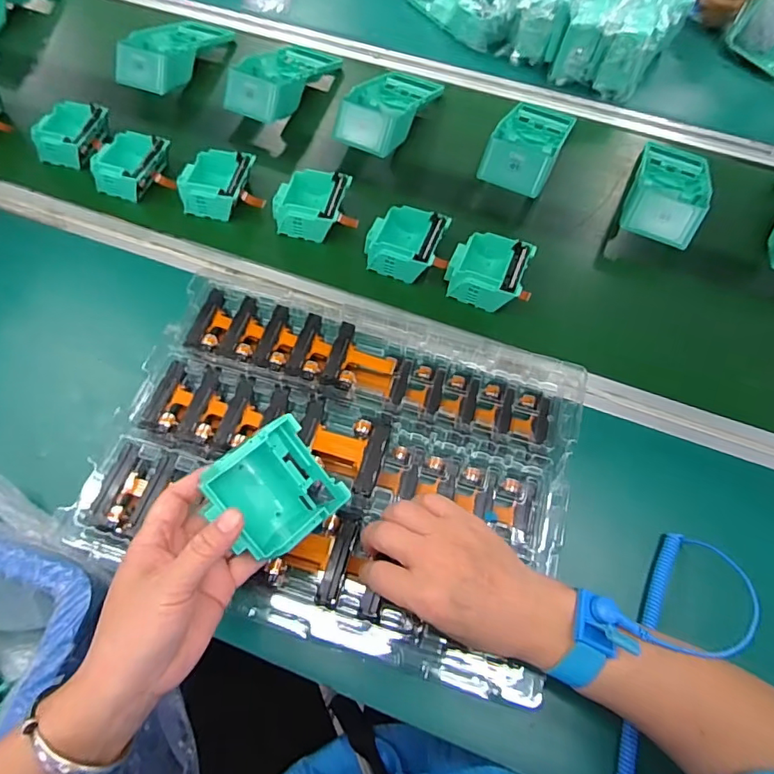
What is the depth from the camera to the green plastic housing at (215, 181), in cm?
58.4
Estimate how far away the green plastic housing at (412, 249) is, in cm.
54.8
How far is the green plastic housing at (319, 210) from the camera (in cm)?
57.2
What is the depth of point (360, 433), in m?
0.41
